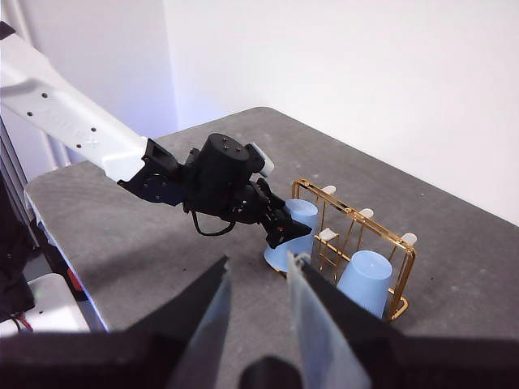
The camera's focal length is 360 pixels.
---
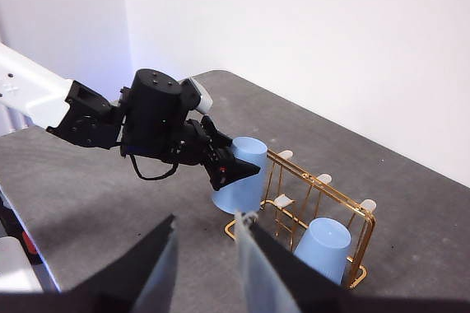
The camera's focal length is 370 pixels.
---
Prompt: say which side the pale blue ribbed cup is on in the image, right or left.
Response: Right.

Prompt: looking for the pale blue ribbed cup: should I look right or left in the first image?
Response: Right.

